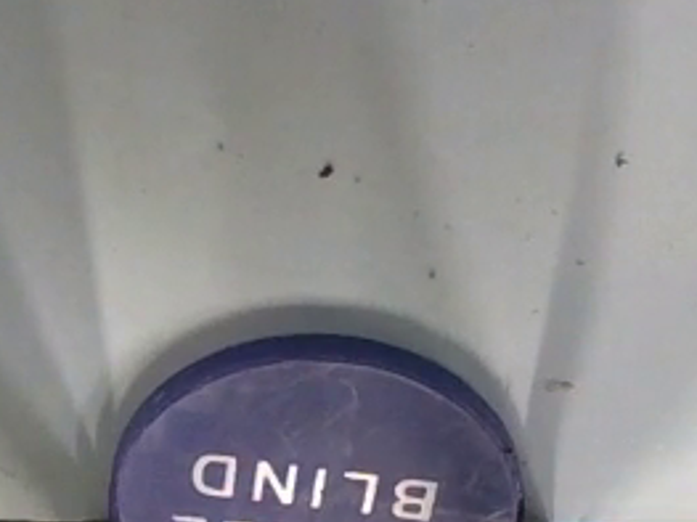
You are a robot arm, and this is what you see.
From the viewpoint of this photo, the spot at (345, 340) is 11.9 cm away.
The spot at (587, 25) appears at a camera distance of 10.1 cm.
Looking through the camera, the spot at (335, 96) is about 10.5 cm away.
In camera coordinates, the spot at (502, 300) has a depth of 11.7 cm.
From the look of it, the spot at (33, 266) is 11.4 cm from the camera.
Looking through the camera, the spot at (107, 480) is about 13.1 cm away.
Measured from the camera, the spot at (59, 43) is 10.2 cm away.
